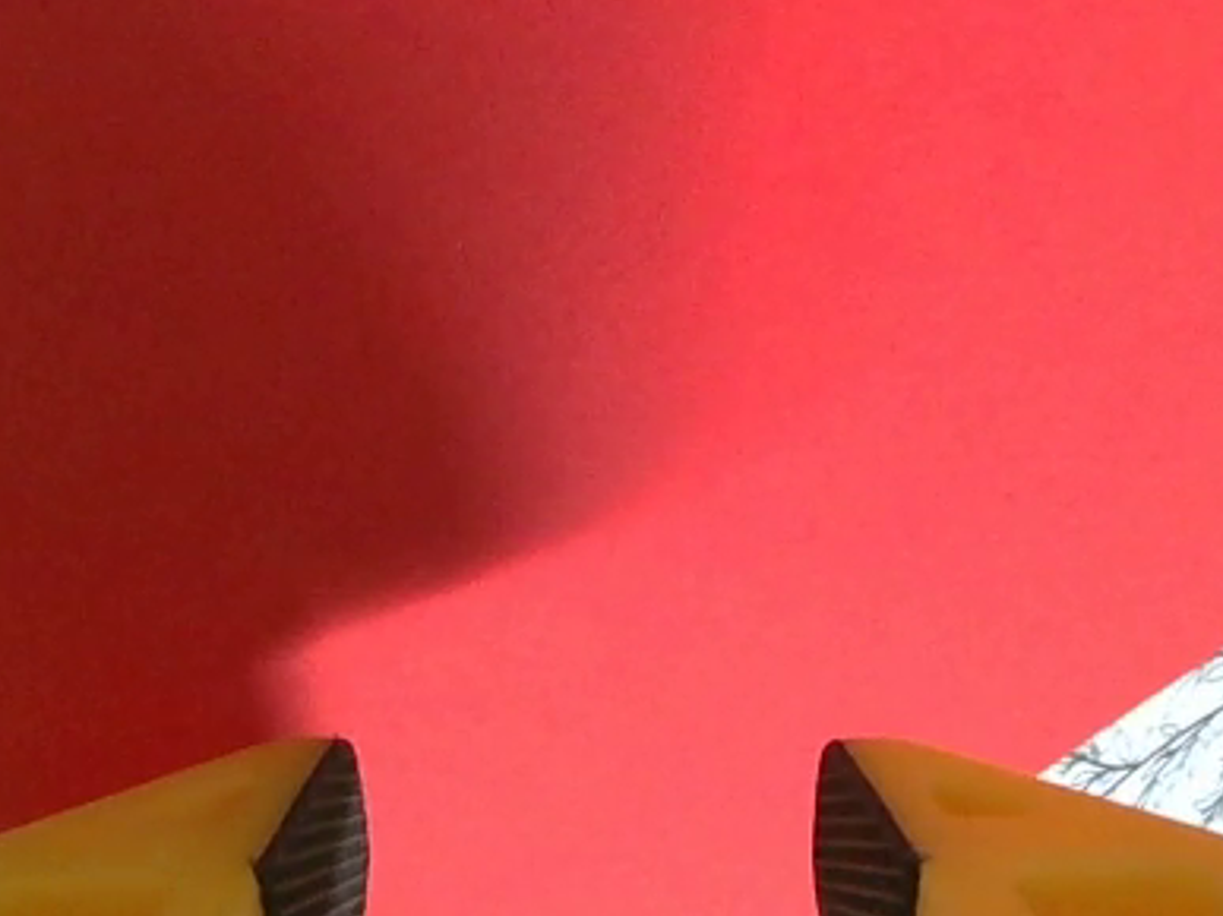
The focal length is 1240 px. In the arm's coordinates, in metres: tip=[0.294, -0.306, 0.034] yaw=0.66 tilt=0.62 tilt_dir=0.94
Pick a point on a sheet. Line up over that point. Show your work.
Sheet: at (589, 153)
Spot straight below the gripper: (476, 691)
Offset right in the picture ≈ 0.012 m
Offset up in the picture ≈ 0.046 m
Picture right, in the arm's axes = (cos(yaw), sin(yaw)) = (cos(0.66), sin(0.66)) = (0.790, 0.613)
Picture up, in the arm's axes = (-sin(yaw), cos(yaw)) = (-0.613, 0.790)
Move = offset right × picture right + offset up × picture up = 0.012 × (0.790, 0.613) + 0.046 × (-0.613, 0.790) = (-0.019, 0.044) m
Target = tip + move = (0.294, -0.306) + (-0.019, 0.044) = (0.275, -0.262) m
Distance to move = √((-0.019)² + 0.044²) = 0.048 m
Already lined up (within 0.02 m)? 0.048 ≥ 0.02, so no
